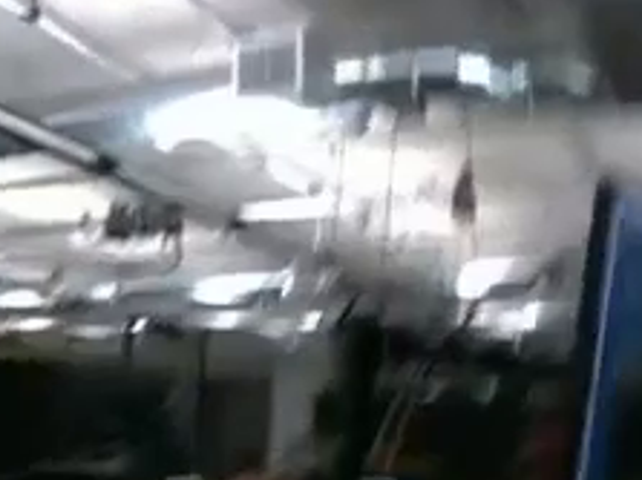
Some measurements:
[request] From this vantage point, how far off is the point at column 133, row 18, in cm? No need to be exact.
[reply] Around 378cm.
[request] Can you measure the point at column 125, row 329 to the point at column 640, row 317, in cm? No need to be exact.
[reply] I get 431cm.
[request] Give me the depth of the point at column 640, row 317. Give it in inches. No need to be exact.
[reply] Its depth is about 42in.
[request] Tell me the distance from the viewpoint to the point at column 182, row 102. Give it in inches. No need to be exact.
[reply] Around 173in.
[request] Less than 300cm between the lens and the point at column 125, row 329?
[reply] No.
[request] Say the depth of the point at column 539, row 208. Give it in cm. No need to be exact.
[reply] Somewhere near 470cm.
